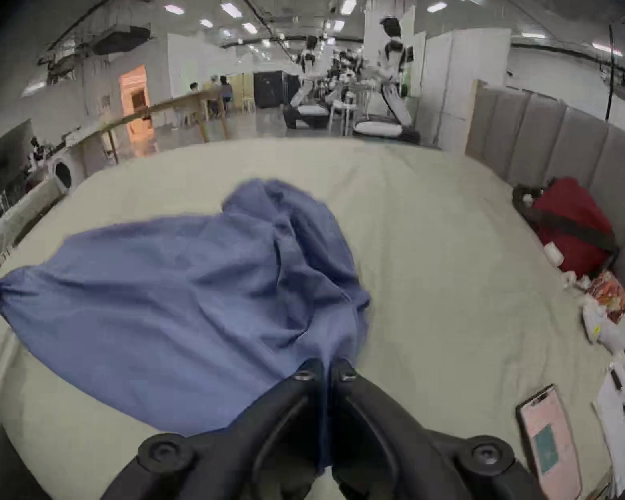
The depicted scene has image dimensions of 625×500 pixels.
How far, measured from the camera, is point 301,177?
512 mm

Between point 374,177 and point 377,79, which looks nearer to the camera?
point 374,177

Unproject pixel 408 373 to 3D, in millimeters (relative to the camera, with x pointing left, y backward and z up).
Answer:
(-87, -173, -111)

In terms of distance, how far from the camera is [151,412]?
0.127 m

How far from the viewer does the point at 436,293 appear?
9.63 inches

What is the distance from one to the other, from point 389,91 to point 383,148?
169.1 cm

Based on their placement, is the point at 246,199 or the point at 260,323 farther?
the point at 246,199

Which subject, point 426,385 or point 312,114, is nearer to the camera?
point 426,385

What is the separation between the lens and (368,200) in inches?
16.51

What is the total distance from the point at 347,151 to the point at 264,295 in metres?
0.628

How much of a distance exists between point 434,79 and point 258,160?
3.335 meters

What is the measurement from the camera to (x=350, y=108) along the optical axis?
255.7 cm

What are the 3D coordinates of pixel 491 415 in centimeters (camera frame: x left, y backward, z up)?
(-16.4, -12.6, -15.1)

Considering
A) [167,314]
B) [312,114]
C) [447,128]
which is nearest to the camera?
[167,314]

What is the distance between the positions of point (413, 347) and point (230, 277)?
204mm

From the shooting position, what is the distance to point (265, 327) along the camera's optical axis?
19.2 centimetres

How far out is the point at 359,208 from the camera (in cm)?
39.7

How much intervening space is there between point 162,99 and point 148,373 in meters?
7.571

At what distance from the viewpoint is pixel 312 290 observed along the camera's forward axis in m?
0.202

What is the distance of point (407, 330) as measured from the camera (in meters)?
0.208

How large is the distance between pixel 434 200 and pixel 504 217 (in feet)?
0.619

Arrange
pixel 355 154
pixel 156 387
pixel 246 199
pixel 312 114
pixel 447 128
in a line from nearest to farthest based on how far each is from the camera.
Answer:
pixel 156 387, pixel 246 199, pixel 355 154, pixel 447 128, pixel 312 114

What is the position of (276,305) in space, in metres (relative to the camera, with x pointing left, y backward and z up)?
(0.035, -0.212, -0.053)
